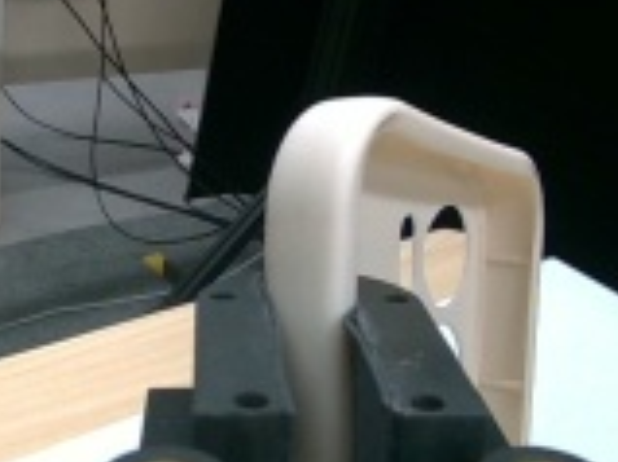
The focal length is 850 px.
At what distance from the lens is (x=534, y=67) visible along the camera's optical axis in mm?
1294

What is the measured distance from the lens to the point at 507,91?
4.393 ft

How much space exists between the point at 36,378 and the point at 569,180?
0.97 metres

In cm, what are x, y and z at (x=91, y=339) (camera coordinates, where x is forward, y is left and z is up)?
(52.8, 14.0, -7.0)

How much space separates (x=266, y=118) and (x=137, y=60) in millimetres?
357

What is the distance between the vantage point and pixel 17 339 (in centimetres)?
150.8

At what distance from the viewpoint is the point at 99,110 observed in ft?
7.78

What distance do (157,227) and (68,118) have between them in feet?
2.07

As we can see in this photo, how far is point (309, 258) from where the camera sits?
0.341ft

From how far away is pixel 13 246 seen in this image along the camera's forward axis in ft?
5.81

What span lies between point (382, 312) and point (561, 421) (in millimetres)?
455

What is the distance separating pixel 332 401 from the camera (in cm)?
9.8

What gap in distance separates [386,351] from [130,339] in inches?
18.40

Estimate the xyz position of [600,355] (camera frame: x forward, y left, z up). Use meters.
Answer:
(0.593, -0.198, -0.086)

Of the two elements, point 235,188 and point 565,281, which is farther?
point 235,188

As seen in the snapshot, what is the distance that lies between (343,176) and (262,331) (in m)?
0.02

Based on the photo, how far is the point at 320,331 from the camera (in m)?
0.10

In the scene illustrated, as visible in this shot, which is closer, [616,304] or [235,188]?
[616,304]

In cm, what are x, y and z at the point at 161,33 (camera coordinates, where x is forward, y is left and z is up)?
(180.3, 31.8, 41.9)

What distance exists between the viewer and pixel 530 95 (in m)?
1.31
